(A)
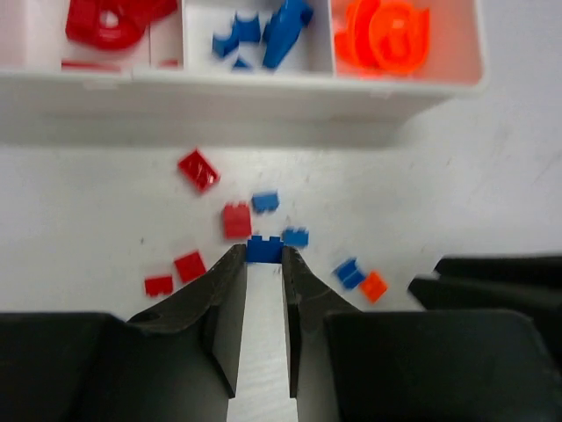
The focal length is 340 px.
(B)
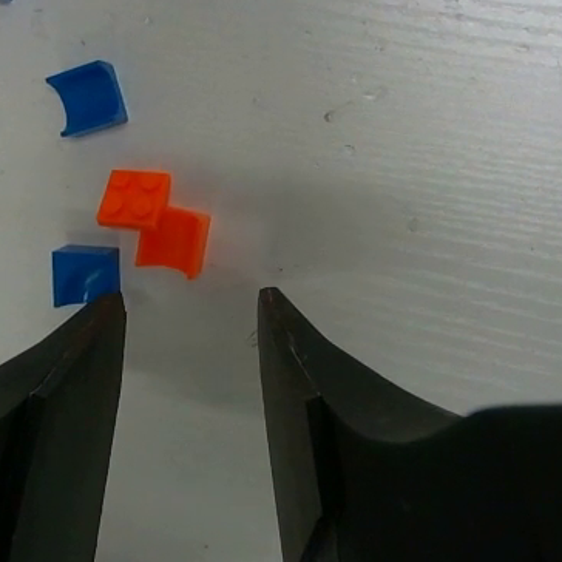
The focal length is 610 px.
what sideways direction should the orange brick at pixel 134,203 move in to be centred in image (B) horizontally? right
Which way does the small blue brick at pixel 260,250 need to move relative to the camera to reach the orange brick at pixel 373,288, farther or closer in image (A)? farther
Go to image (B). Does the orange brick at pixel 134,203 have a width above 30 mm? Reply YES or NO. NO
